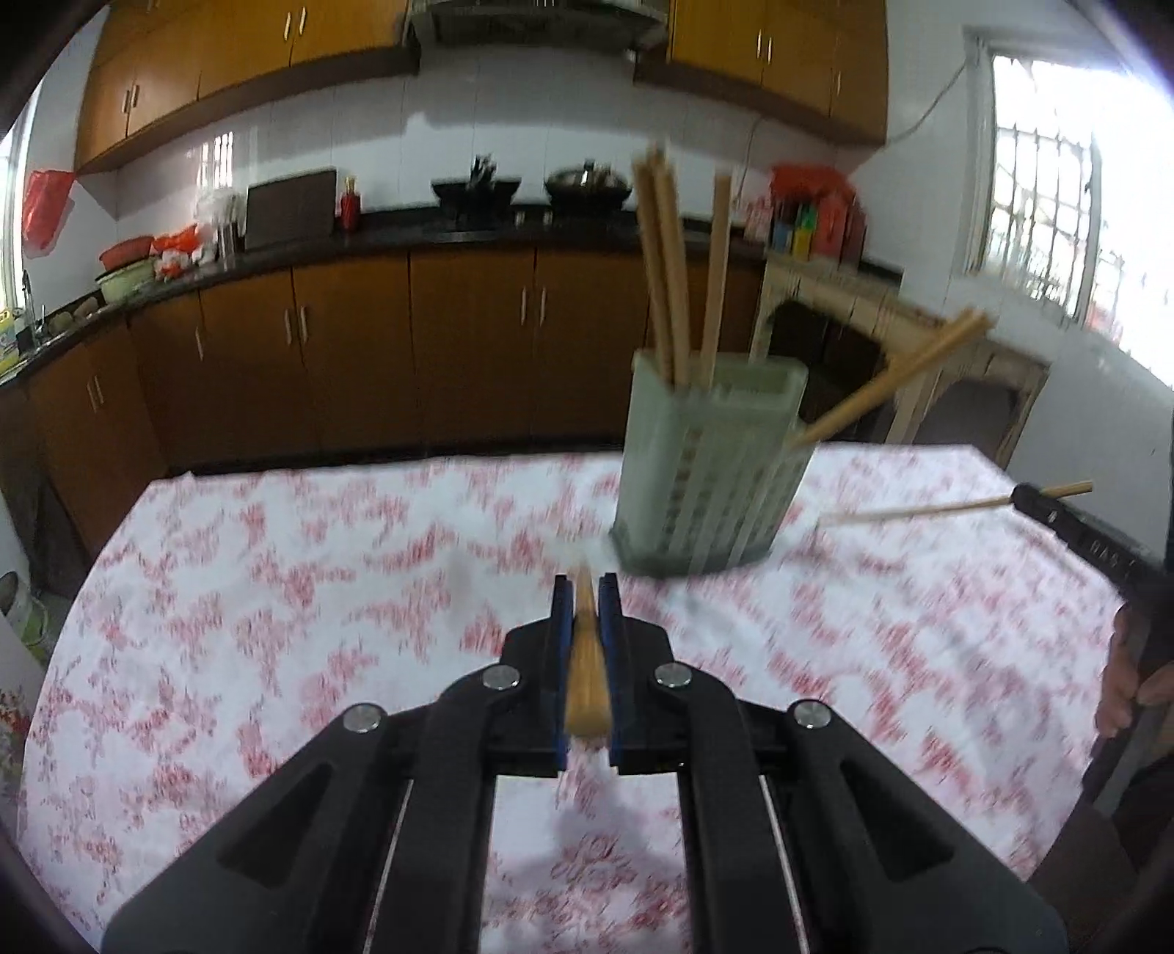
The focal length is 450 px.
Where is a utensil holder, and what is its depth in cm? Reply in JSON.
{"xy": [706, 478], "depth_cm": 27.3}
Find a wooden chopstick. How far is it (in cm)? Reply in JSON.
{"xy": [646, 190], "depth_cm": 14.9}
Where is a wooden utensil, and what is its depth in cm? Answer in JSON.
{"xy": [719, 236], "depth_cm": 16.6}
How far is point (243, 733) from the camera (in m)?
0.173
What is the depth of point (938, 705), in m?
0.219
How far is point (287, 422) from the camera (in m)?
1.323
